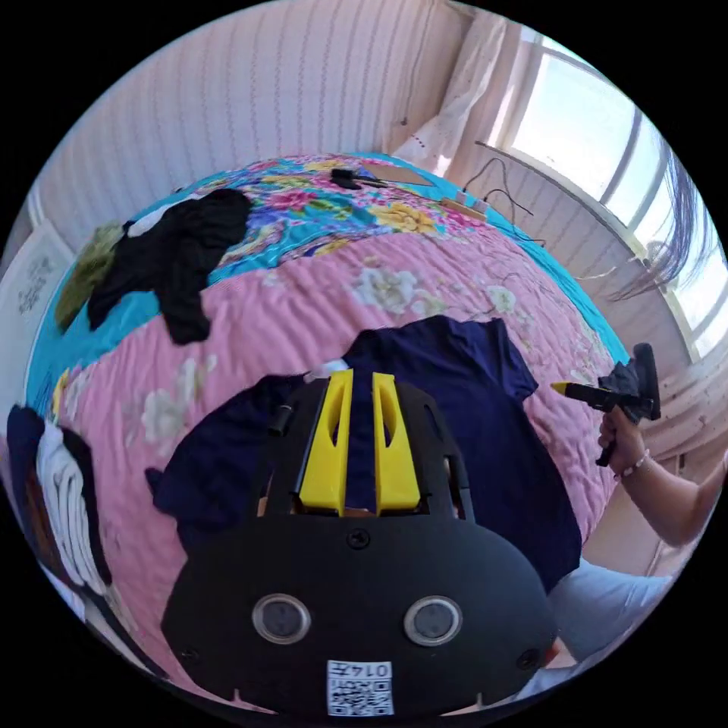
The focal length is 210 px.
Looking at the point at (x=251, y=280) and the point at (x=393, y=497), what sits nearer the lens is the point at (x=393, y=497).
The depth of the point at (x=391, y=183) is seventy-three centimetres.
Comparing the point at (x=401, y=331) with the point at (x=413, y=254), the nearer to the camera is the point at (x=401, y=331).
